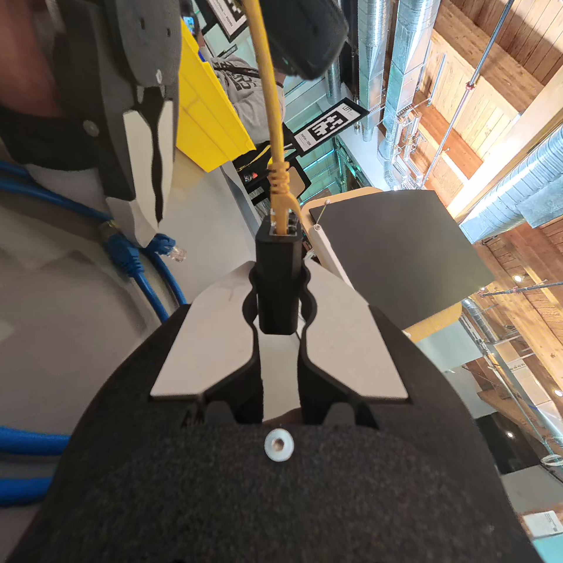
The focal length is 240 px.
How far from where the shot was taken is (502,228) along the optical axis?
2.682 m

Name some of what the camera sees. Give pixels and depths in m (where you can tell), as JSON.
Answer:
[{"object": "yellow bin", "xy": [207, 122], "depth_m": 0.343}, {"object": "marker board", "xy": [329, 125], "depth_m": 1.043}, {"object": "small black switch", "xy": [279, 289], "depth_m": 0.111}, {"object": "black panel", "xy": [396, 243], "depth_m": 0.501}, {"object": "blue plug", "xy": [178, 252], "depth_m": 0.194}, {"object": "yellow ethernet cord", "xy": [268, 91]}]

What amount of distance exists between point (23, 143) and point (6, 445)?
4.76 inches

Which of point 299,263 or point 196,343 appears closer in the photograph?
point 196,343

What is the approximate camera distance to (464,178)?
3.650m

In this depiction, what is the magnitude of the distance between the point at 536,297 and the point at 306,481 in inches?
227.46

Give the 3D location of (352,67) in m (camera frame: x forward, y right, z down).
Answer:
(4.865, 1.459, -4.400)

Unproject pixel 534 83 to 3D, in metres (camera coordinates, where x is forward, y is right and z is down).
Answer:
(2.410, 2.577, -2.021)

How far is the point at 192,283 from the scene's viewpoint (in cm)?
22.7

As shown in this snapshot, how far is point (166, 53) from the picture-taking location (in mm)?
122

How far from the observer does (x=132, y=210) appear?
134 millimetres

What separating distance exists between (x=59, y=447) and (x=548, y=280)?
15.592ft

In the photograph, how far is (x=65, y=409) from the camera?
9.7cm

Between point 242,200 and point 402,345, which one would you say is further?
point 242,200

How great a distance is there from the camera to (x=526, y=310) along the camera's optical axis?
4140 millimetres

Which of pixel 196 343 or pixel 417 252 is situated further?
pixel 417 252

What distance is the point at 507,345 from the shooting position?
14.341ft

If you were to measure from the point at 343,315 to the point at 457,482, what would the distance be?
51 millimetres
